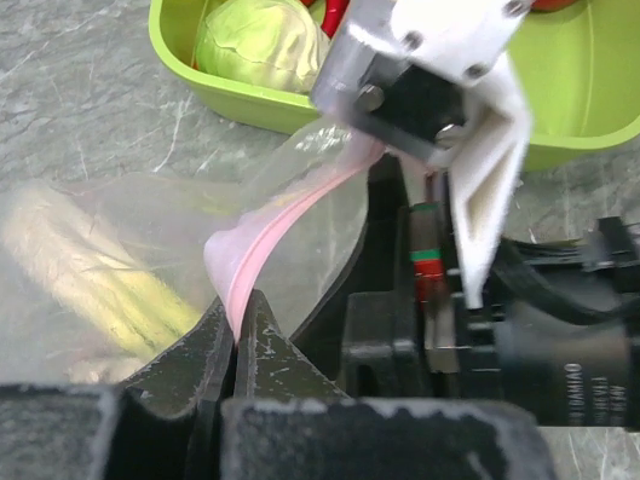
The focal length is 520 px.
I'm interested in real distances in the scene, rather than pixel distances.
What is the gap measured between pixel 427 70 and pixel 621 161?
37.2 centimetres

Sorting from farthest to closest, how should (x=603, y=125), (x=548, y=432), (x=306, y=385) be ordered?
(x=603, y=125) → (x=548, y=432) → (x=306, y=385)

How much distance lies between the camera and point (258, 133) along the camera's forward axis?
42.1cm

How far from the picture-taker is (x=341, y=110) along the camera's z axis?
129mm

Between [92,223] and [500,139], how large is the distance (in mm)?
330

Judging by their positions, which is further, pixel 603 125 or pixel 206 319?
pixel 603 125

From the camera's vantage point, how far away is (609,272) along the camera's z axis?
158mm

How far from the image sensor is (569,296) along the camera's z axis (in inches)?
6.04

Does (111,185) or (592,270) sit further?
(111,185)

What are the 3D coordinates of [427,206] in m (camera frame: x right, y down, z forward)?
(0.033, -0.011, 0.168)

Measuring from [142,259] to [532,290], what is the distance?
29.5cm

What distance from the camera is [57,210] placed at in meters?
0.386

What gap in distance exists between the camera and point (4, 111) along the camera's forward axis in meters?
0.415

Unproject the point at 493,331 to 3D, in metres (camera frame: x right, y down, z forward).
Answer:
(0.045, 0.024, 0.141)

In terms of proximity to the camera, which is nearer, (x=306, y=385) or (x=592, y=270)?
(x=306, y=385)

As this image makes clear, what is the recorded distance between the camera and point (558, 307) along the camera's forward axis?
0.150 metres

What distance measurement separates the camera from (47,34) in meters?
0.445

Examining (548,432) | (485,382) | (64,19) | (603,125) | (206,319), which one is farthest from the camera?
(64,19)

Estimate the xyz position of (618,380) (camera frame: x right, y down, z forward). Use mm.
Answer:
(81, 38, 150)

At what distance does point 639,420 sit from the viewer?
15.6 centimetres

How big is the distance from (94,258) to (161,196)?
68 millimetres

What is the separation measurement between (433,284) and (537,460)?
0.117 metres

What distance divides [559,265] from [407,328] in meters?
0.058
